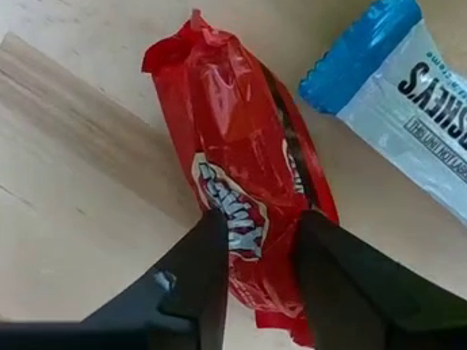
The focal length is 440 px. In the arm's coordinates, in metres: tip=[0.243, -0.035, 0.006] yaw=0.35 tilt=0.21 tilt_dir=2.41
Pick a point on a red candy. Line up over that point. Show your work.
Red candy: pixel (241, 141)
Going straight down, the gripper lands at: (271, 232)
Gap right in the picture ≈ -0.007 m
Gap up in the picture ≈ 0.024 m
Picture right, in the arm's axes = (cos(yaw), sin(yaw)) = (cos(0.35), sin(0.35)) = (0.939, 0.343)
Picture up, in the arm's axes = (-sin(yaw), cos(yaw)) = (-0.343, 0.939)
Move = gap right × picture right + gap up × picture up = -0.007 × (0.939, 0.343) + 0.024 × (-0.343, 0.939) = (-0.015, 0.020) m
New position = tip + move = (0.243, -0.035) + (-0.015, 0.020) = (0.228, -0.015) m
Length of the move = √((-0.015)² + 0.020²) = 0.025 m
Lined up to begin with (within 0.02 m)? 0.025 ≥ 0.02, so no
